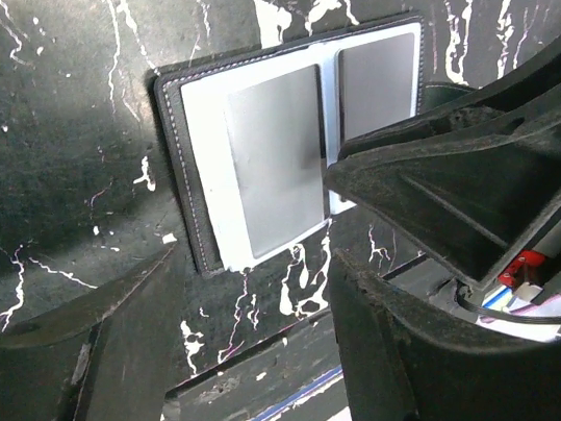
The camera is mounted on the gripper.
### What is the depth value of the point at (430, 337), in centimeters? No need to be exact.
around 7 centimeters

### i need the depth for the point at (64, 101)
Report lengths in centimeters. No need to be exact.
around 14 centimeters

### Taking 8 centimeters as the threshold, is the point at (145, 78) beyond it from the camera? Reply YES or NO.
YES

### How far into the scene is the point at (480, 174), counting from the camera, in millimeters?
around 156 millimeters

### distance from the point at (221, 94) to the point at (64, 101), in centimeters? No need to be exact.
around 6 centimeters

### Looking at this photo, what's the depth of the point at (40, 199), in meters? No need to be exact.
around 0.15 meters

